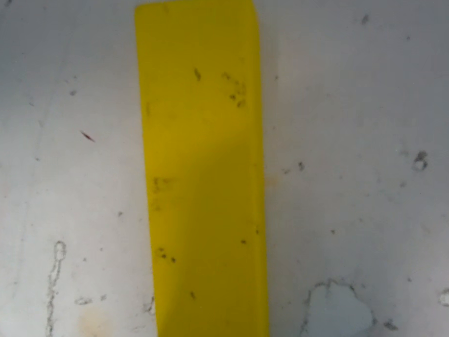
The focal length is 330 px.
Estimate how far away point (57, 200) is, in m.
0.10
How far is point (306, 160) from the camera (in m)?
0.09
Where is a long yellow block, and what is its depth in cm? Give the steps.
Location: (222, 322)
Edges: (147, 192), (263, 184)
Size in pixels = √((263 − 147)² + (192 − 184)²) = 116 px
True size ≈ 2.9 cm
Depth = focal length × true size ÷ size in pixels = 330 × 2.9 ÷ 116 = 8.2 cm
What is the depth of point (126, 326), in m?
0.11
